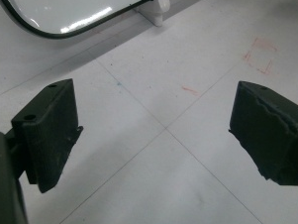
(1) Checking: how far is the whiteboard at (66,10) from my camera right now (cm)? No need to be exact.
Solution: 14 centimeters
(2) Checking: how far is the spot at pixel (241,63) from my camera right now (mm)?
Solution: 208 millimeters
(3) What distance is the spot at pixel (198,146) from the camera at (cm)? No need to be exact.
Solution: 16 centimeters
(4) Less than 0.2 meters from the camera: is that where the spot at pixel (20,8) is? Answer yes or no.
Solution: yes
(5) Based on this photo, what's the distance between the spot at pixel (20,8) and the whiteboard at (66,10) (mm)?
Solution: 28 millimeters
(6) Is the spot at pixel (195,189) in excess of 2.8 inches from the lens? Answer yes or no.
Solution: yes
